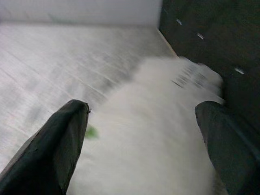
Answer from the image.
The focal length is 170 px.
Estimate the distance that separates pixel (229, 137) and the pillow at (154, 134).
a: 253 mm
b: 444 mm
a
What's the distance from my viewpoint to the pillow at (154, 134)?
a: 511 mm
b: 319 mm
b
From where the camera stands, is pixel (229, 137) or pixel (164, 84) closer?
a: pixel (229, 137)
b: pixel (164, 84)
a
What's the depth to pixel (103, 121)?
a: 89 mm
b: 364 mm
c: 44 mm
d: 180 mm
b
